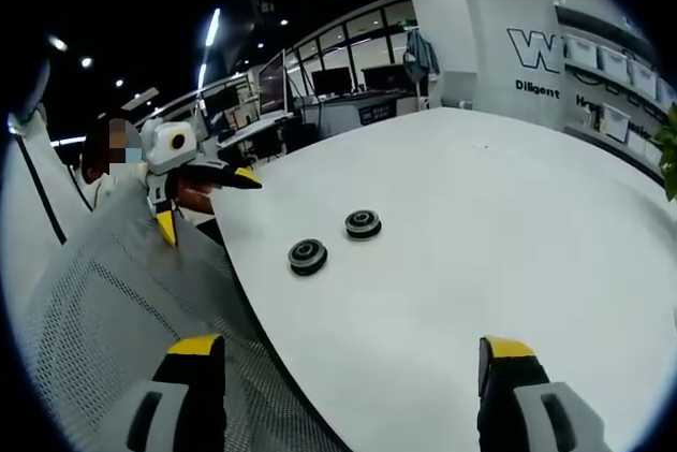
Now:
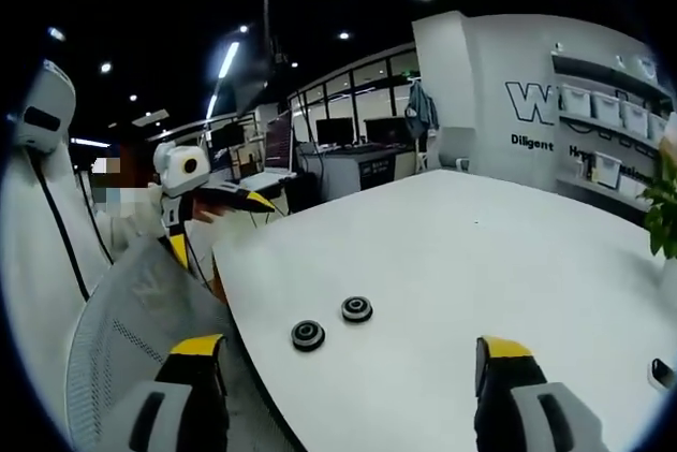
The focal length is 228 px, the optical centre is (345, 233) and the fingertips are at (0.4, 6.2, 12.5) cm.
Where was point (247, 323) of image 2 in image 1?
[240, 253]
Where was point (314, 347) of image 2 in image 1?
[314, 269]
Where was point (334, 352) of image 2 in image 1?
[336, 274]
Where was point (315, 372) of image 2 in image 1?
[316, 298]
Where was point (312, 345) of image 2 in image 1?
[312, 265]
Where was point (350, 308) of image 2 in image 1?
[355, 222]
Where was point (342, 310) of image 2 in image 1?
[346, 225]
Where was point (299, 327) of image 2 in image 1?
[298, 247]
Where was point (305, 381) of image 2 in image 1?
[304, 309]
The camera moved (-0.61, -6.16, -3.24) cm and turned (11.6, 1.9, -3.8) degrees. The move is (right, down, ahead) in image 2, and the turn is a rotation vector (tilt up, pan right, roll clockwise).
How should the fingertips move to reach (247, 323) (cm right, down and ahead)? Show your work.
Same point in image 1: (240, 253)
Lens distortion: too large to triangulate
Estimated depth ≈ 31.8 cm
Right of the camera ≈ -15.5 cm
Down from the camera ≈ 14.3 cm
From the fingertips = (right, down, depth) - fingertips = (-15.5, 14.3, 31.8) - (0.4, 6.2, 12.5) = (-15.9, 8.1, 19.3) cm
If I closed now, would that point be between the fingertips? no
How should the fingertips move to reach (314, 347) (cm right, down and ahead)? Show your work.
Same point in image 1: (314, 269)
Lens distortion: too large to triangulate
Estimated depth ≈ 26.5 cm
Right of the camera ≈ -4.0 cm
Down from the camera ≈ 14.7 cm
From the fingertips = (right, down, depth) - fingertips = (-4.0, 14.7, 26.5) - (0.4, 6.2, 12.5) = (-4.4, 8.5, 14.0) cm
If I closed now, would that point be between the fingertips? no
